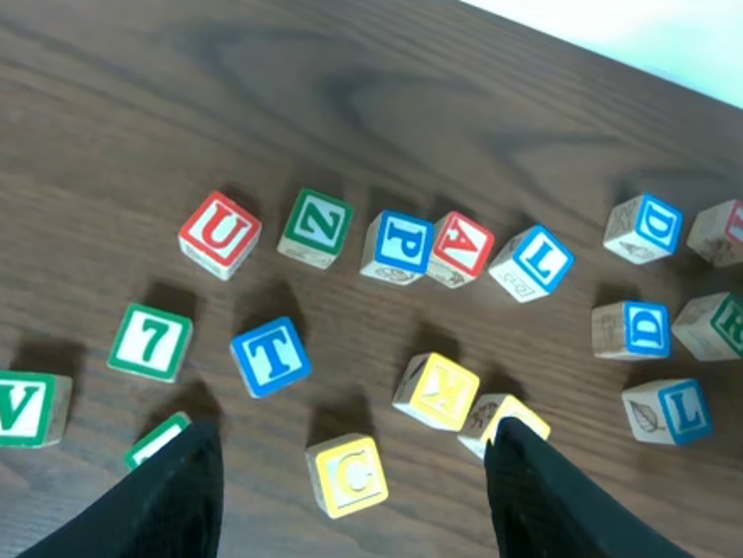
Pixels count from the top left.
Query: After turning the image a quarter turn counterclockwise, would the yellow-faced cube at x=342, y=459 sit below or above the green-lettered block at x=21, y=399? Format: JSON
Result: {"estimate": "above"}
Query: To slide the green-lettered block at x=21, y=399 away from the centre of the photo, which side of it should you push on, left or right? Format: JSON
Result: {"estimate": "right"}
